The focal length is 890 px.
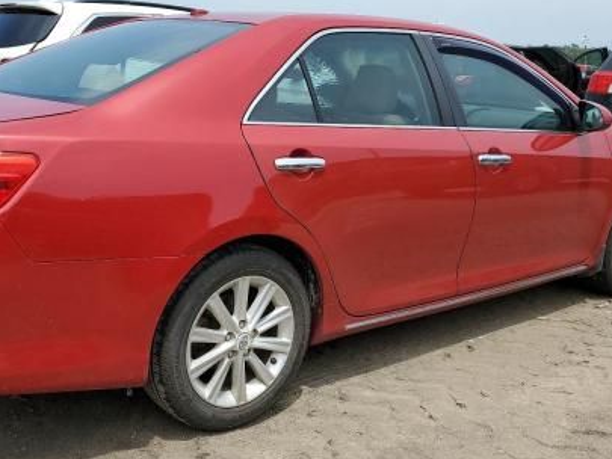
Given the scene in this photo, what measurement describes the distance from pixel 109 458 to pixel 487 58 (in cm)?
268

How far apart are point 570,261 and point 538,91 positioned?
0.96 metres

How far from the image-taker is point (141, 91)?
311cm

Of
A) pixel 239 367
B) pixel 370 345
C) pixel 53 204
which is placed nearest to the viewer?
pixel 53 204

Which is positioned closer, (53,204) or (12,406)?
(53,204)

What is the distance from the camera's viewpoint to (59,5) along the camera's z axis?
8.71 meters

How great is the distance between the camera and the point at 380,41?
398 centimetres

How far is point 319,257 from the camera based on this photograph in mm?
3526

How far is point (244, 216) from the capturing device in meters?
3.19

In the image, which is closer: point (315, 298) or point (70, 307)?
point (70, 307)

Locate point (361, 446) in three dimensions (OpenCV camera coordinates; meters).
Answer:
(0.21, 0.81, 3.35)

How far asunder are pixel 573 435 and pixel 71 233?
6.88 feet

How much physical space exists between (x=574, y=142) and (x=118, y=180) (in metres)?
2.81

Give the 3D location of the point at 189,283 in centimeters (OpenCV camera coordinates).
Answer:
(-41, 19, 314)

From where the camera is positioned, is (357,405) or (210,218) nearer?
(210,218)

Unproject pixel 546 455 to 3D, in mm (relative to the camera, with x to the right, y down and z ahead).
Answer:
(893, 841, 3372)

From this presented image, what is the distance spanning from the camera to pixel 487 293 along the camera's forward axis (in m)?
4.45

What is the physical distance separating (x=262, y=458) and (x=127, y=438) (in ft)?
1.68

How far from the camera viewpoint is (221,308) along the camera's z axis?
10.7 feet

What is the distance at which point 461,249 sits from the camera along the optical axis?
4.18 meters

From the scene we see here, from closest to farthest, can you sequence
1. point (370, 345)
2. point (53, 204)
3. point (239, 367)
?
point (53, 204), point (239, 367), point (370, 345)

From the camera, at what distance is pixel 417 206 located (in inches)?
152

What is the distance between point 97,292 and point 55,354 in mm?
242
